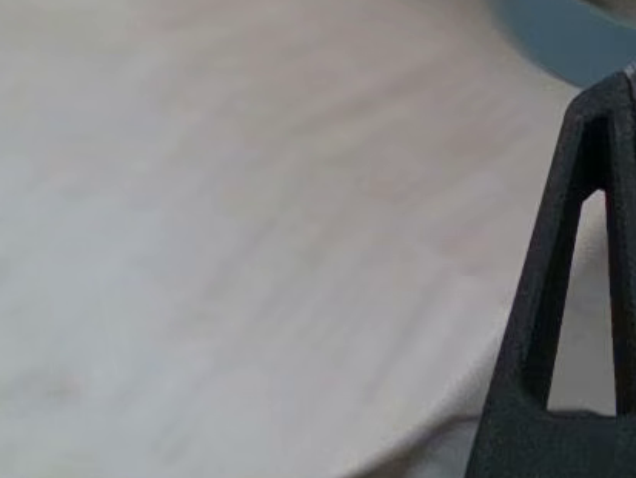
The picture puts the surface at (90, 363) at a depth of 392 mm.
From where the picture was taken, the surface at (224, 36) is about 481 mm away.
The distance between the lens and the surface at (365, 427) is 391 mm.
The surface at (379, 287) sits 422 mm from the camera.
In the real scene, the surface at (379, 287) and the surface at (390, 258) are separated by 15 mm, point to point.
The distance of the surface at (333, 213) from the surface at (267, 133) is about 49 mm.
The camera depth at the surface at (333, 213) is 439 mm.
